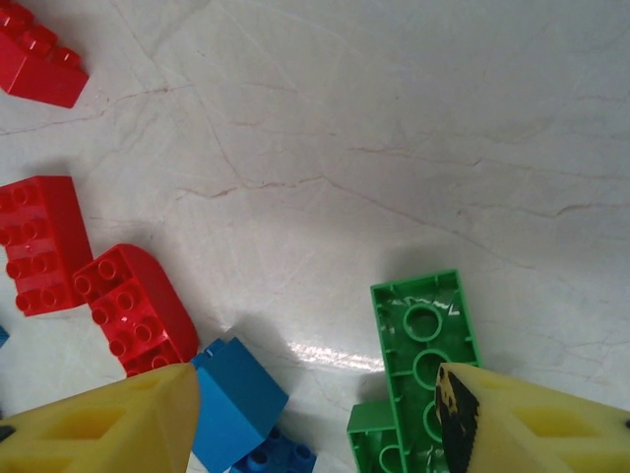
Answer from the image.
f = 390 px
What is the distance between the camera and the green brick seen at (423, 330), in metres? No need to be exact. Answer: 0.14
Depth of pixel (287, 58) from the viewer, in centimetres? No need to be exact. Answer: 16
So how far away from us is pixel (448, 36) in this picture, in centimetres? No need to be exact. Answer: 14
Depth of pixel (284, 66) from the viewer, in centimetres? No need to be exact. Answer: 16
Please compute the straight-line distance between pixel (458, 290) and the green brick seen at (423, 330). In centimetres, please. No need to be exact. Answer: 2
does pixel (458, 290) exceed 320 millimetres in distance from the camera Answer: No.
